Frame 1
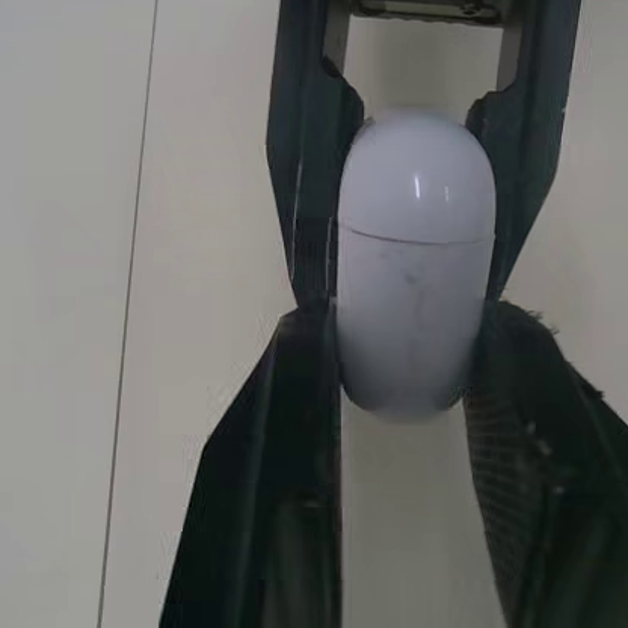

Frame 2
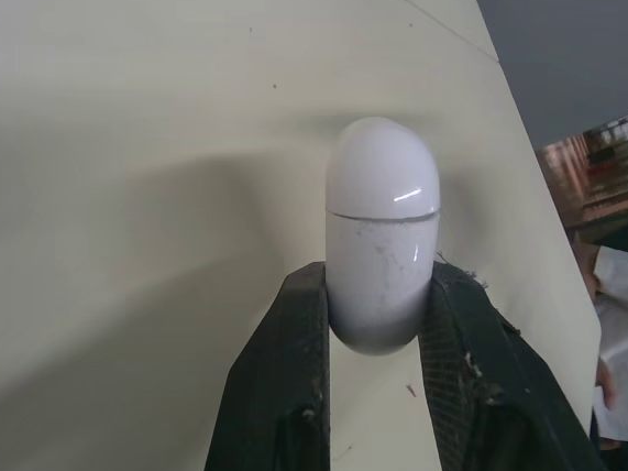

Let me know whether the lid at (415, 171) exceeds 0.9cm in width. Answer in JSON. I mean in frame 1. {"answer": true}
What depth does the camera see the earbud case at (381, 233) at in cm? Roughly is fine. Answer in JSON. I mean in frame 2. {"answer_cm": 7}
